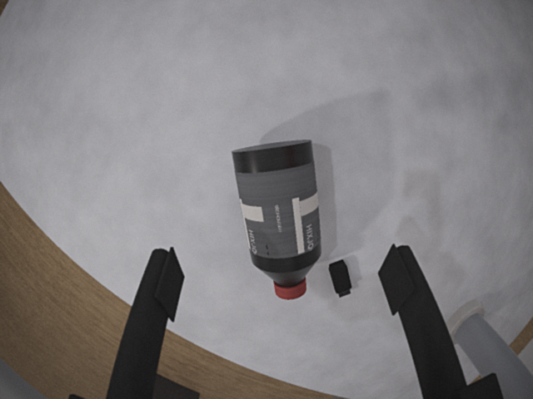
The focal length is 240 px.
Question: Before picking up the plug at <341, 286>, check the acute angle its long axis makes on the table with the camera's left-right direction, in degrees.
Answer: 70

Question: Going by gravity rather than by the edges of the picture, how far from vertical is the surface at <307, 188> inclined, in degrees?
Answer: 48

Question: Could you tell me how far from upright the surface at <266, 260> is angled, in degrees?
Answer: 58

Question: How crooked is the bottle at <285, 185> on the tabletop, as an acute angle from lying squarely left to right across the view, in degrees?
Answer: 82

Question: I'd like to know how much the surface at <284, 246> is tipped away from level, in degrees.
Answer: 3

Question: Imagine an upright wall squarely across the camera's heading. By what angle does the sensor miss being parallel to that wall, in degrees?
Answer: 74

